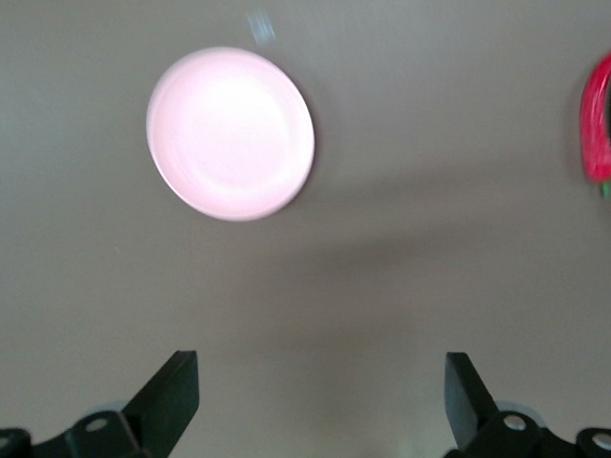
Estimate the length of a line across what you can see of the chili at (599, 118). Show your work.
True size ≈ 14.3 cm
Endpoints: (594, 181), (605, 57)
Apparent size = sqrt((605 - 594)^2 + (181 - 57)^2) = 124 px
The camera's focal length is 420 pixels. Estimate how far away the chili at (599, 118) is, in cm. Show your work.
Depth = focal length * true size / apparent size = 420 * 14.3 / 124 = 48.4 cm
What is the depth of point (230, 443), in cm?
63.2
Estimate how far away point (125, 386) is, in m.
0.614
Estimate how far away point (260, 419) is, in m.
0.620
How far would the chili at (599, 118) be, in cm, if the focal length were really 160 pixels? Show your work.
Depth = focal length * true size / apparent size = 160 * 14.3 / 124 = 18.5 cm
